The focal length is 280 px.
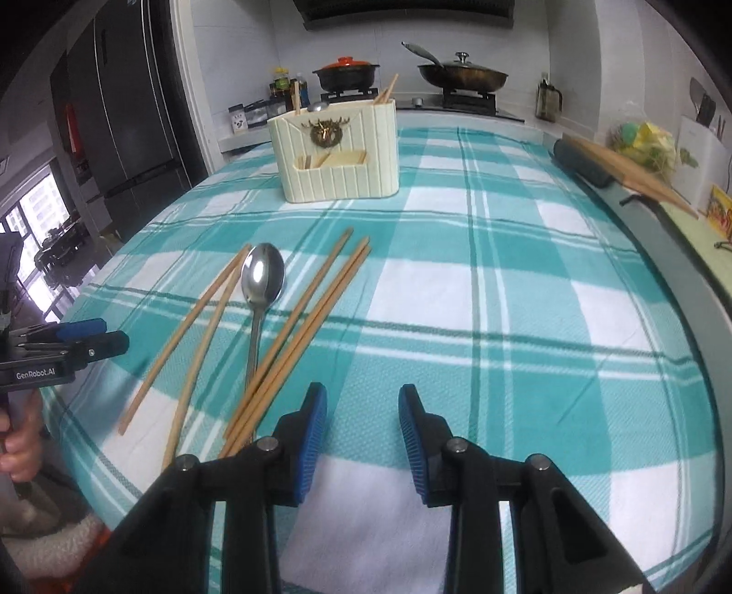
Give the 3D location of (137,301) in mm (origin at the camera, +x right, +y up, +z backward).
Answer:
(-263, 17, -254)

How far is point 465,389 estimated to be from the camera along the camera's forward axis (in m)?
0.15

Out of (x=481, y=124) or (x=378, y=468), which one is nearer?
(x=378, y=468)

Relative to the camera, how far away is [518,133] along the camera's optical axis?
53.8 cm

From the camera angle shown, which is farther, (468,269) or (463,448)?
(468,269)

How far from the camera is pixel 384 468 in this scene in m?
0.13

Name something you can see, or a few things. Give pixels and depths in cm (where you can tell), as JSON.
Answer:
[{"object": "steel spoon", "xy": [263, 274], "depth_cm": 21.8}, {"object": "dark fridge", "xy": [124, 114]}, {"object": "wooden board", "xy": [636, 174]}, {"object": "black pot", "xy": [348, 76], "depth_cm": 70.0}, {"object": "lidded pan", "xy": [462, 76]}, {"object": "cream utensil holder", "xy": [339, 156], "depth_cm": 29.7}]

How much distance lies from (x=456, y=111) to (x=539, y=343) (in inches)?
31.35

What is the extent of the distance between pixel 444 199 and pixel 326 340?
0.805 feet

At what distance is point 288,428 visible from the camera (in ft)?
0.28

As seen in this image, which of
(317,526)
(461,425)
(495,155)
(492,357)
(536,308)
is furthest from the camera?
(495,155)

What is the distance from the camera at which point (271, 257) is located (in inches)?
8.91

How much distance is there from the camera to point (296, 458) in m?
0.07

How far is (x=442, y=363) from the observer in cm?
16.8

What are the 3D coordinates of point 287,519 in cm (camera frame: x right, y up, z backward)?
(-3.7, -10.2, -11.1)

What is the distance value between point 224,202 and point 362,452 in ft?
1.45

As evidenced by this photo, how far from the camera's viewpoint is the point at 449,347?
6.93 inches

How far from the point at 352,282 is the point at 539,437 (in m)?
0.18
